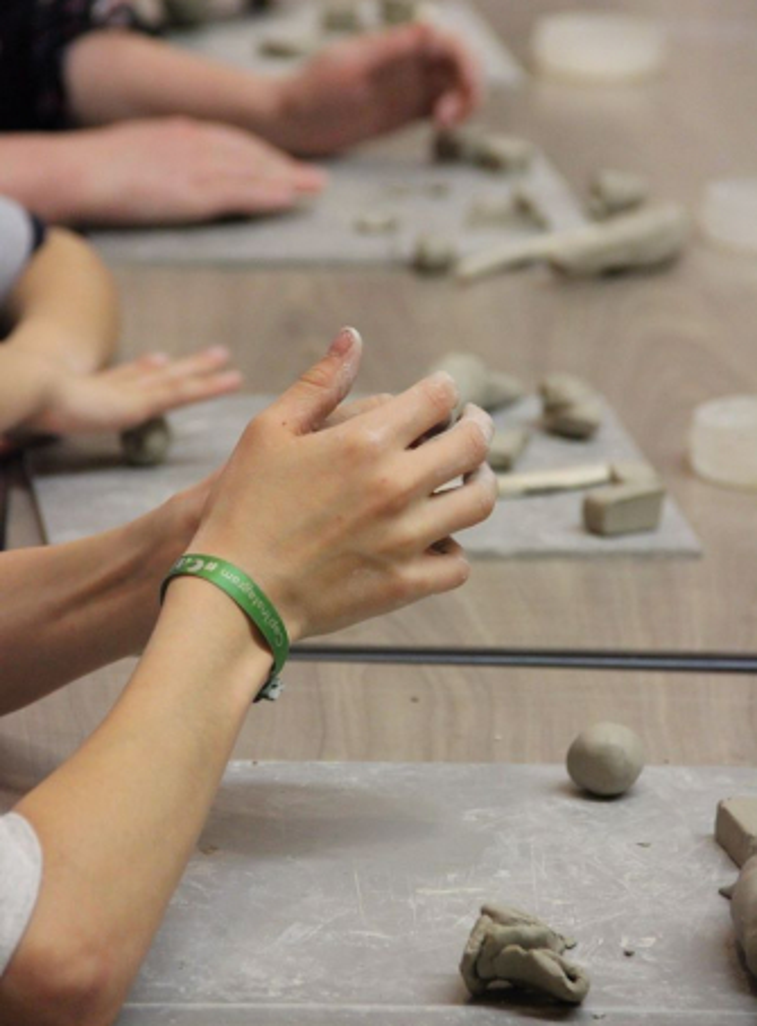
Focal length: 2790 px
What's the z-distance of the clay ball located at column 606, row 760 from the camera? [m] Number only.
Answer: 1.41
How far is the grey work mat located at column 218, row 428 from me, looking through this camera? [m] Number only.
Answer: 1.87
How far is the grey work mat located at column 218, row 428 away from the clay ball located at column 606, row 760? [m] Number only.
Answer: 0.54
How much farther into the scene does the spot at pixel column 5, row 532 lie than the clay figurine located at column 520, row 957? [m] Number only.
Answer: 0.46
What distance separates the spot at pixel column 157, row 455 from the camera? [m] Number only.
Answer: 1.80
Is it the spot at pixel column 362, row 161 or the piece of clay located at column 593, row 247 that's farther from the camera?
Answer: spot at pixel column 362, row 161
